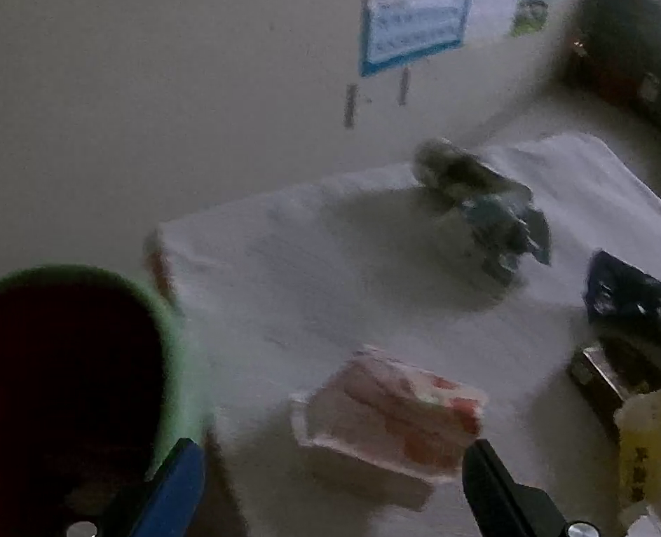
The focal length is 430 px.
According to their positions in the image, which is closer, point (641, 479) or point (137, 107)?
point (641, 479)

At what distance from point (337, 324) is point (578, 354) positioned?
0.158m

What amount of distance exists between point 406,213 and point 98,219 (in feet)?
1.087

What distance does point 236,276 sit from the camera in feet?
0.940

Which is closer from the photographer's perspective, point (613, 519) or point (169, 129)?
point (613, 519)

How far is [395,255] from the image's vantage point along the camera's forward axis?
1.010 ft

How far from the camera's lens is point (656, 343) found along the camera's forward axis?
0.821 feet

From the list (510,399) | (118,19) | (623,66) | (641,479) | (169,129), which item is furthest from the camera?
(623,66)

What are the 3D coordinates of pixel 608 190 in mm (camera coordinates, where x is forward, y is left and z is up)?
(404, -305, 99)

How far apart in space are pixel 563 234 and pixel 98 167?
45.8 cm

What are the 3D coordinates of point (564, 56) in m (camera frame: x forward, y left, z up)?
(1.778, -1.166, 1.137)

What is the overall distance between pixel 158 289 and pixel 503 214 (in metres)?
0.247

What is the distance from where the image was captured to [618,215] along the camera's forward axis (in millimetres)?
374

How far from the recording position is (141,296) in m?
0.235

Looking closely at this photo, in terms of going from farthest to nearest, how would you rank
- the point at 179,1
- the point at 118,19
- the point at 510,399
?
the point at 179,1, the point at 118,19, the point at 510,399

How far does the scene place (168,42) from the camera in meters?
0.392

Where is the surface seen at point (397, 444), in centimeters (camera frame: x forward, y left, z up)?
(18.5, -3.1, -8.1)

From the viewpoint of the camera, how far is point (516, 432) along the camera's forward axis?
0.708 feet

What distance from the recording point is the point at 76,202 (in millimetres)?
397

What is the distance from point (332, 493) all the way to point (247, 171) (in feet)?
1.621

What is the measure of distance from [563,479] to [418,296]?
5.89 inches

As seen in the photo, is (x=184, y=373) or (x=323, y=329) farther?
(x=323, y=329)

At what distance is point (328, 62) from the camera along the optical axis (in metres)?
0.609
